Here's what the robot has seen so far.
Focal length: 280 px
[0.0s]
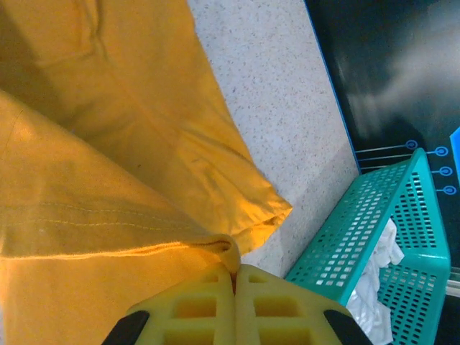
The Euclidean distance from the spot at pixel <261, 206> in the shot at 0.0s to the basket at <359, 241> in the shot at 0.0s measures 13.0 cm.
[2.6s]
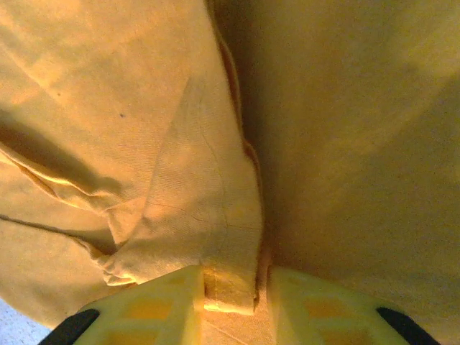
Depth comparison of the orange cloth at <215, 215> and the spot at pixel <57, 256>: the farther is the spot at pixel <57, 256>.
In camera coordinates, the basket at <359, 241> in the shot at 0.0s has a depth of 33.5 cm.
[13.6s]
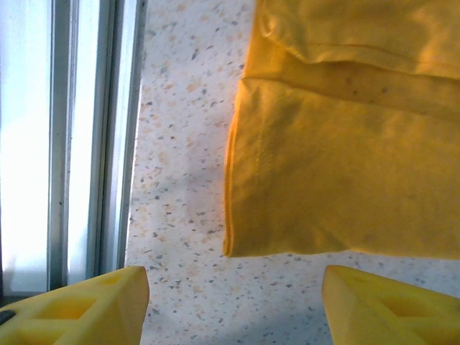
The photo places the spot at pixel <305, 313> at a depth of 17.5 cm.
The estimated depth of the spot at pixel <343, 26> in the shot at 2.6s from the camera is 7.5 cm.
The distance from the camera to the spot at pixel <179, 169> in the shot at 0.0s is 27.0 cm.
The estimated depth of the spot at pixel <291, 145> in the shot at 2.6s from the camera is 9.0 cm.
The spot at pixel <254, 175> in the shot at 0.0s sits 31.8 cm from the camera.
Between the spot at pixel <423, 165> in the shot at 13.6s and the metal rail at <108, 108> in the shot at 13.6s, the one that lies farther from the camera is the spot at pixel <423, 165> in the shot at 13.6s.
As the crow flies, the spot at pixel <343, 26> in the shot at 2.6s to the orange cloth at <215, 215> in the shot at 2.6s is 6.9 cm.
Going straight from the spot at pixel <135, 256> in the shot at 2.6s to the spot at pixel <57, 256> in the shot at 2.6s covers 10.6 cm.
